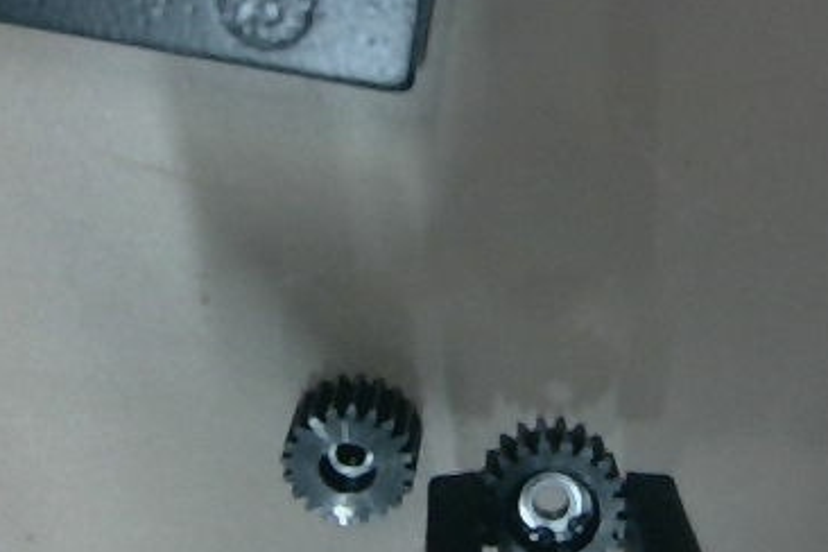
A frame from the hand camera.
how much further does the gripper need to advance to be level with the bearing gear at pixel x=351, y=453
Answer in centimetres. 1.1 cm.
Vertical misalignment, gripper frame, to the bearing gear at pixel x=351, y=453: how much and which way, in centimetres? 0.9 cm up.
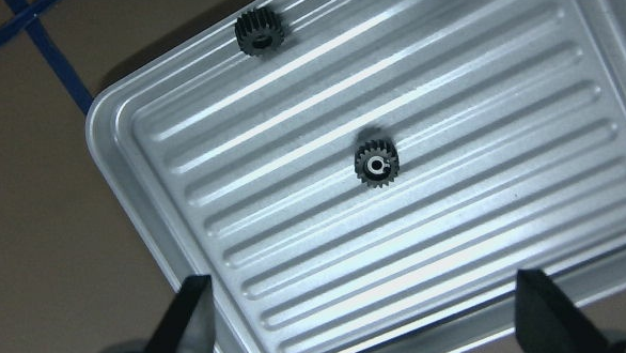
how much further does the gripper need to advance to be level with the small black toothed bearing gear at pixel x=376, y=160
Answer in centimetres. 8.5 cm.
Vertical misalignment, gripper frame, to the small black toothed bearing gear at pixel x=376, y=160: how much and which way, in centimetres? 2.1 cm up.
